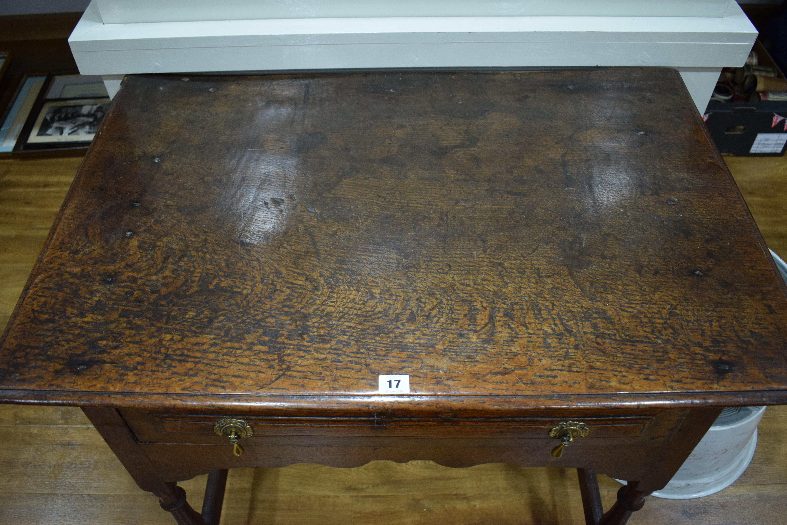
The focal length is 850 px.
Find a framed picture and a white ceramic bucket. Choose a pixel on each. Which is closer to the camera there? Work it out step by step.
Framed picture: pixel (64, 115), depth ≈ 176.6 cm
White ceramic bucket: pixel (717, 455), depth ≈ 125.8 cm
Depths: 125.8 < 176.6
Closer to the camera: white ceramic bucket
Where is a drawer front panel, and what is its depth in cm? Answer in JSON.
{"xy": [389, 425], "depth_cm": 96.2}
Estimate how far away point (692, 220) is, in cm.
101.9
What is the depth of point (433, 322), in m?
0.942
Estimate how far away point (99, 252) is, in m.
0.989
